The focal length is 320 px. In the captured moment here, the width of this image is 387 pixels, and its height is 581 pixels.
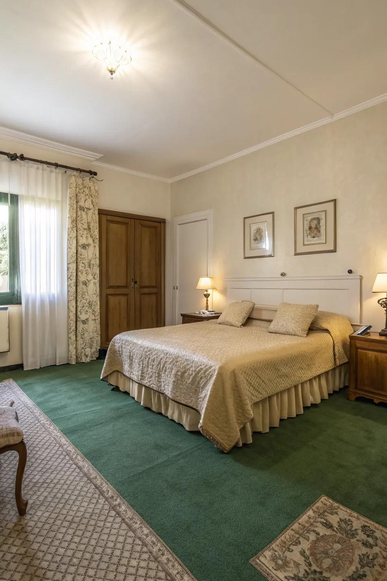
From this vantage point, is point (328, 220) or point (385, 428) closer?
point (385, 428)

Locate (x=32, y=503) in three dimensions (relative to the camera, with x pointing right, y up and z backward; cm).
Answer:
(-85, -112, -171)

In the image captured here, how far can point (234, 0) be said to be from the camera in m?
2.11

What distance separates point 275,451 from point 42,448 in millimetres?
1617

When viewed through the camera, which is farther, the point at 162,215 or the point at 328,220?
the point at 162,215

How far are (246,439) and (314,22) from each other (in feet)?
9.99

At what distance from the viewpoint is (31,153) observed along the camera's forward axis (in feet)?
14.0

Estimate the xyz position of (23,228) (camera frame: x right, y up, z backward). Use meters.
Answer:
(-2.20, 0.80, -4.13)

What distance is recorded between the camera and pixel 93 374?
4029 millimetres

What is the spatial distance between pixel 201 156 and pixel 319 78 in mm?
2180

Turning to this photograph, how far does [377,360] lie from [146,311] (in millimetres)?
3733

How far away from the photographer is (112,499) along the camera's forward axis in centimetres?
172

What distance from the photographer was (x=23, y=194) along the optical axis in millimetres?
4128

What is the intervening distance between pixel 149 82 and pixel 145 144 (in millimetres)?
1431

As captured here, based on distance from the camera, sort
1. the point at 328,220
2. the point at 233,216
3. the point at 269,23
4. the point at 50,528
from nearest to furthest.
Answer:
the point at 50,528 → the point at 269,23 → the point at 328,220 → the point at 233,216

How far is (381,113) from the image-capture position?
10.6 ft

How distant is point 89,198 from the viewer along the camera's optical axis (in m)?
4.69

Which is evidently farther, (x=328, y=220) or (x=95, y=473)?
(x=328, y=220)

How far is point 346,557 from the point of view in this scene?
4.38 ft

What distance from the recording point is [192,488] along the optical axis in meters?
1.80

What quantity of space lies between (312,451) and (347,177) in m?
2.89

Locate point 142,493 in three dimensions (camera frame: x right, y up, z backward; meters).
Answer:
(-0.28, -1.11, -1.76)

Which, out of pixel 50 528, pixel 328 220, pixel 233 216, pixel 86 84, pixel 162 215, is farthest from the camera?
pixel 162 215
